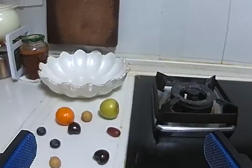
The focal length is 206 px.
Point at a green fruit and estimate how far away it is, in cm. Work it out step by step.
Location: (109, 108)
Edge pixels: (108, 98), (108, 119)
Size in pixels = 119 - 98 = 21 px
True size ≈ 5.1 cm
Distance from the camera = focal length * true size / size in pixels = 206 * 5.1 / 21 = 50.0 cm
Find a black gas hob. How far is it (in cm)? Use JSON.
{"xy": [197, 104], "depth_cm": 47.0}
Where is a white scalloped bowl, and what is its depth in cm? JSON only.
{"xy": [83, 74], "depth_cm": 71.1}
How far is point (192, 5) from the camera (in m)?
0.672
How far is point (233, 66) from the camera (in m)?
0.721
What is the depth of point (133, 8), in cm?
70.1
